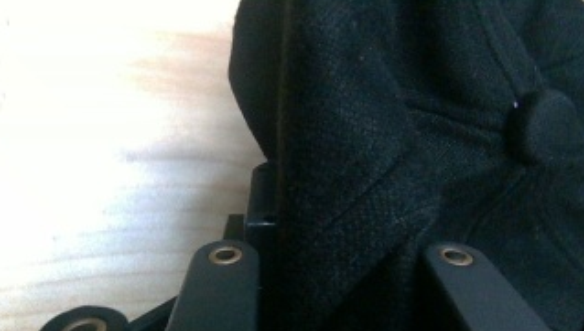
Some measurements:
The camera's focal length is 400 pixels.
* **camera range to the spot at 436,275:** 6.9 cm.
* **point-to-point distance the spot at 436,275–the spot at 185,238:** 11.9 cm.
* **depth margin the spot at 32,275 over the spot at 473,319:** 8.2 cm.
* **measured distance the spot at 107,63 to the spot at 473,319:** 18.5 cm.
* **closer to camera (the spot at 185,238 vs the spot at 123,53):** The spot at 185,238.
